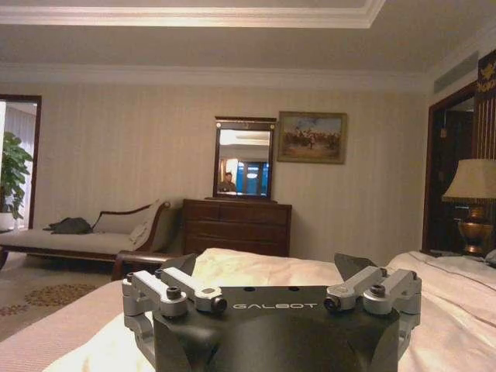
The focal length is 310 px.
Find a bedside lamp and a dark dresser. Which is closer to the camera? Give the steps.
Bedside lamp: pixel (473, 187), depth ~ 213.5 cm
Dark dresser: pixel (246, 226), depth ~ 312.9 cm
Compare the depths: 213.5 < 312.9
Answer: bedside lamp
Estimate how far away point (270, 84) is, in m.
3.594
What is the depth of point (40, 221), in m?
3.727
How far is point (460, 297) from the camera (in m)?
1.053
